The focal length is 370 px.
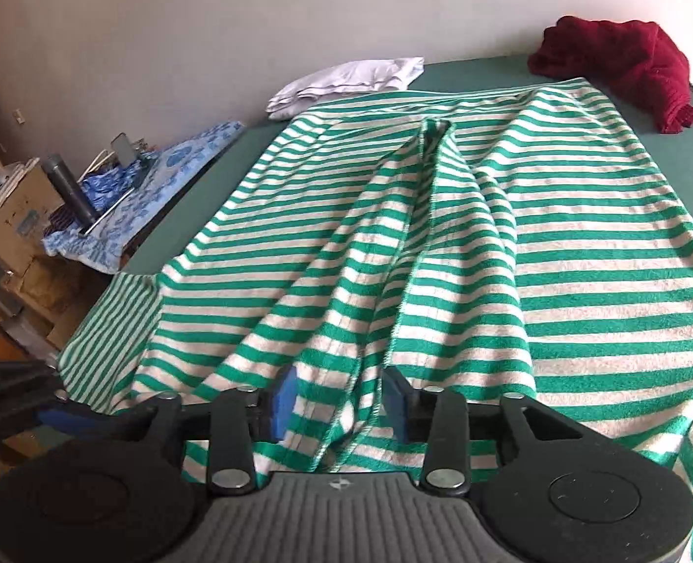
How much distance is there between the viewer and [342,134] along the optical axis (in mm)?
451

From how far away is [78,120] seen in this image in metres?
1.007

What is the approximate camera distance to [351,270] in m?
0.238

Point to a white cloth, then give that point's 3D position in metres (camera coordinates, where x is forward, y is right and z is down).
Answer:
(348,79), at (0.523, 0.004, -0.326)

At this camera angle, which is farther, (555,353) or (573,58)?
(573,58)

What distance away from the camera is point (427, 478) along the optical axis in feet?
0.186

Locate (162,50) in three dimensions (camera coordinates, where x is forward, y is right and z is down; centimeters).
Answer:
(71.7, -47.6, -60.4)

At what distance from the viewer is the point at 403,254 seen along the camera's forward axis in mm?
245

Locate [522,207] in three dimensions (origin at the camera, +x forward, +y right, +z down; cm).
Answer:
(25.1, 13.5, -5.6)

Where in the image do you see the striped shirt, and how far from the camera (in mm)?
(583,238), 211 mm

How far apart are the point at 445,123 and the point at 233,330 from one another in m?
0.260

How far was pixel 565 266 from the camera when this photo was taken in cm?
20.3

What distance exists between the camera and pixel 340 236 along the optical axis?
28.5cm

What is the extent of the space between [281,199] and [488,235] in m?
0.241

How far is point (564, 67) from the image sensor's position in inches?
15.26

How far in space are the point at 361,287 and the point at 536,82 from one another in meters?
0.423

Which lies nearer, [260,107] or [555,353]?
[555,353]

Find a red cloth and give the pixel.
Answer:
(623, 62)

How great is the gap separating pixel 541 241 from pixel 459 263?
68 millimetres

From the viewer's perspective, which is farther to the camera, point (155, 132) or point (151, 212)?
point (155, 132)
